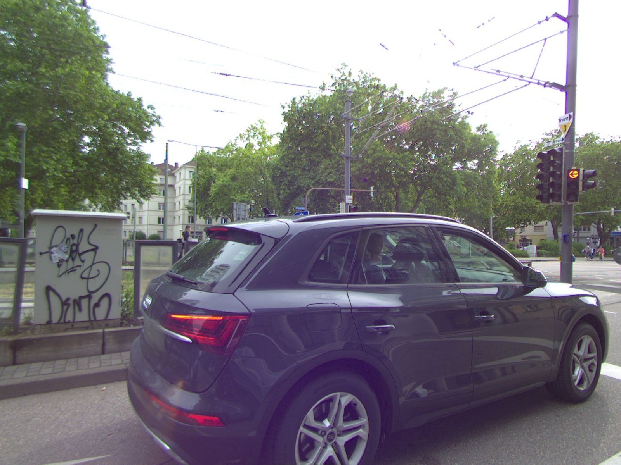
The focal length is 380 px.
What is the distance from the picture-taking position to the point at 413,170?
3756 centimetres

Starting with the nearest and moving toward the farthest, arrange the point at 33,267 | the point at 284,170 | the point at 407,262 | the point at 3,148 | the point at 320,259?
the point at 320,259 < the point at 407,262 < the point at 33,267 < the point at 3,148 < the point at 284,170

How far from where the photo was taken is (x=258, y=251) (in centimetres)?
222

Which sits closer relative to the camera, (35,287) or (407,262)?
(407,262)

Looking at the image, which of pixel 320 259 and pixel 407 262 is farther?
pixel 407 262

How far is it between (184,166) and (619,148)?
76.4 m

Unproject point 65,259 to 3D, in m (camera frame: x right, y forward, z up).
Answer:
(-2.59, 4.06, -0.27)

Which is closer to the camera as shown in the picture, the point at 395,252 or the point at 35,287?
the point at 395,252

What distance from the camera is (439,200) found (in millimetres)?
50982

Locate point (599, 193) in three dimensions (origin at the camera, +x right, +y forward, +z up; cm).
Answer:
(4645, 6109, 606)

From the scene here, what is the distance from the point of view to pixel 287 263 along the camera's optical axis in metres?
2.22

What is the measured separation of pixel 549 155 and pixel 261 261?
1030 cm

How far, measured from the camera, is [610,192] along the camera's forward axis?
58109 millimetres

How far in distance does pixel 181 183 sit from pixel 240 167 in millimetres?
29311

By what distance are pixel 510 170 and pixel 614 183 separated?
1797cm

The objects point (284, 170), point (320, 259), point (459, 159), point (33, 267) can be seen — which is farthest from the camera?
point (459, 159)

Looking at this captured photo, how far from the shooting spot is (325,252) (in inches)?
89.0

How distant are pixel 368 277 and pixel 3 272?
451 inches

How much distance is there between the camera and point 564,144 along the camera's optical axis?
391 inches

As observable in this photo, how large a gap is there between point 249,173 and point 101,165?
32971 millimetres

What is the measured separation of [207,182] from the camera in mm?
63375

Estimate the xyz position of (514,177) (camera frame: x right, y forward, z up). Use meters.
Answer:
(40.21, 75.32, 10.43)

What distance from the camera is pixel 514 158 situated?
75415mm
